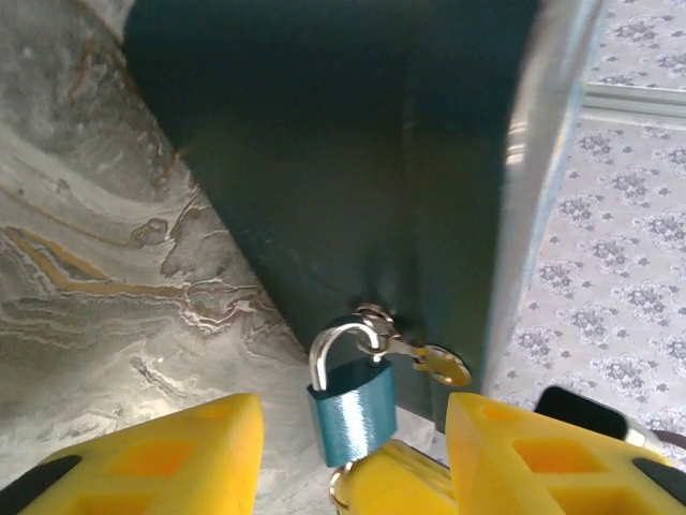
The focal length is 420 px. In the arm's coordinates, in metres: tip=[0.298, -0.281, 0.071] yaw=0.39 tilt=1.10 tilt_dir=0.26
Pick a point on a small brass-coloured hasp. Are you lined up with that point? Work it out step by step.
Small brass-coloured hasp: at (434, 362)
Spot straight below the gripper: (180, 340)
Error right in the picture: about 0.029 m
Error up in the picture: about -0.005 m
Picture right, in the arm's axes = (cos(yaw), sin(yaw)) = (cos(0.39), sin(0.39)) = (0.925, 0.380)
Picture up, in the arm's axes = (-sin(yaw), cos(yaw)) = (-0.380, 0.925)
Move = error right * picture right + error up * picture up = 0.029 * (0.925, 0.380) + (-0.005) * (-0.380, 0.925) = (0.029, 0.006) m
New position = tip + move = (0.298, -0.281) + (0.029, 0.006) = (0.327, -0.275) m
Distance to move = sqrt(0.029^2 + 0.006^2) = 0.030 m
Lined up (within 0.02 m)? 0.030 >= 0.02, so no
